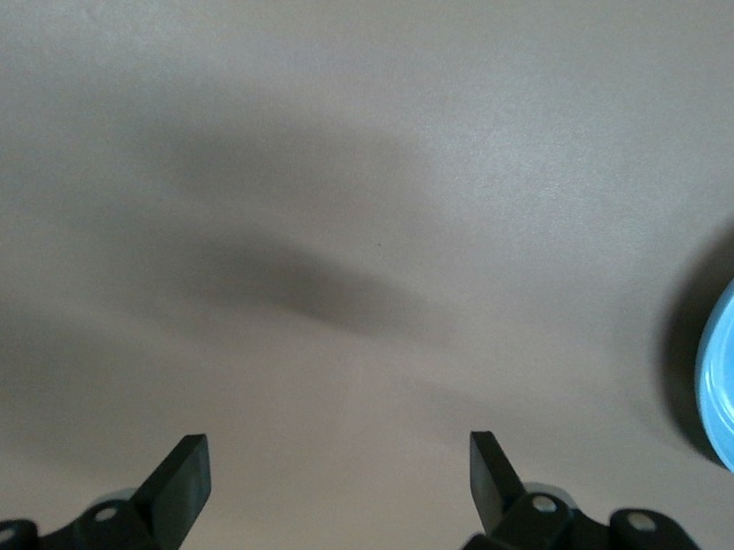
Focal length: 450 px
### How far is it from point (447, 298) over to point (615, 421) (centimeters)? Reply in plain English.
From point (447, 298) to point (615, 421) it is 13.6 cm.

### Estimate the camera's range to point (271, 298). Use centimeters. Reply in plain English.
The camera is separated from point (271, 298) by 27.0 cm.

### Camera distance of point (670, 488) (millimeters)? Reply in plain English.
Point (670, 488) appears at a camera distance of 291 mm.

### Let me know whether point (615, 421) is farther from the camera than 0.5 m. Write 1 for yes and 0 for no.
0

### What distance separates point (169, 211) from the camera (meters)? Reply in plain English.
In this image, the depth of point (169, 211) is roughly 0.258 m.

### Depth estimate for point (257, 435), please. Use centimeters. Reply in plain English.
Point (257, 435) has a depth from the camera of 29.5 cm.

